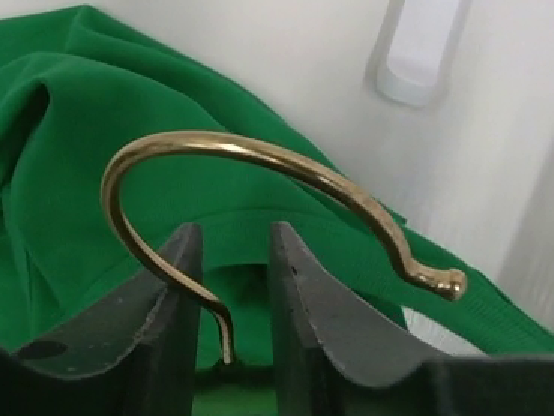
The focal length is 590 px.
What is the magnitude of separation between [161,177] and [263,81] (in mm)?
103

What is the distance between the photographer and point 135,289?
9.9 cm

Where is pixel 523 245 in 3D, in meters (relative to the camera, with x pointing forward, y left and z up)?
(0.338, -0.138, -0.020)

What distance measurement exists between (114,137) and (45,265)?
6.7cm

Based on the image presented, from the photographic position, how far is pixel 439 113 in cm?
33.4

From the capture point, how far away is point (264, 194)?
0.246 m

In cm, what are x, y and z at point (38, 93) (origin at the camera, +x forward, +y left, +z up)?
(26.8, 11.2, 5.4)

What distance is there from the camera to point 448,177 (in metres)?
0.335

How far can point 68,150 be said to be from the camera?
0.270 meters

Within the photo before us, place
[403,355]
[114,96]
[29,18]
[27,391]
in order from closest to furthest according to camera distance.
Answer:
1. [27,391]
2. [403,355]
3. [114,96]
4. [29,18]

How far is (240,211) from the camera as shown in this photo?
0.249 metres

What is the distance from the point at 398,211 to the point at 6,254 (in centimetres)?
21.1

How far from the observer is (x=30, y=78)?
0.871 feet

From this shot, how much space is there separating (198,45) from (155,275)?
24.5cm

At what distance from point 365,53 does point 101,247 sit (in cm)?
17.9

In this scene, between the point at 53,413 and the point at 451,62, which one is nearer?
the point at 53,413

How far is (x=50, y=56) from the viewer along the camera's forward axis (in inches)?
11.03

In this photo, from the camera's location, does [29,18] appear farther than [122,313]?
Yes

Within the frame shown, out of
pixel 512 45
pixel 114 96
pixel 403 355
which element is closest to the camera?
pixel 403 355

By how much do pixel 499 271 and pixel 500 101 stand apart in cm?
9.6

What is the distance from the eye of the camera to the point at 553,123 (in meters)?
0.338

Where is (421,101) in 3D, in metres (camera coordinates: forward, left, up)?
(0.312, -0.076, 0.057)

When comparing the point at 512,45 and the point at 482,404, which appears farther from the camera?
the point at 512,45
